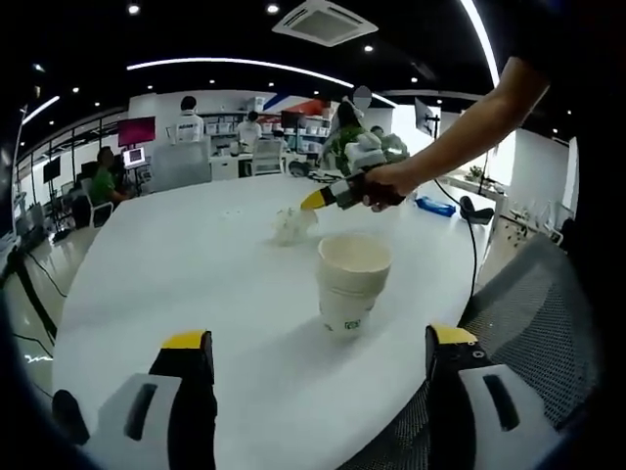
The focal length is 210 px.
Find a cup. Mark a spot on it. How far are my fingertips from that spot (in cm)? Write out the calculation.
Where the fingertips would meet: at (313, 313), depth ~ 12.4 cm
Cup: at (355, 259), depth ~ 22.3 cm
Ahead = object depth - fingertip depth = 22.3 - 12.4 = 9.9 cm
Right of the fingertips ~ 4.4 cm
Down from the fingertips ~ -2.2 cm
Total distance = sqrt(ahead**2 + right**2 + down**2) = sqrt(9.9**2 + 4.4**2 + (-2.2)**2) = 11.1 cm
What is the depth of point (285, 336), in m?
0.223
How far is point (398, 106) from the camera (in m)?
5.047
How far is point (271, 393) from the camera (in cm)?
15.4
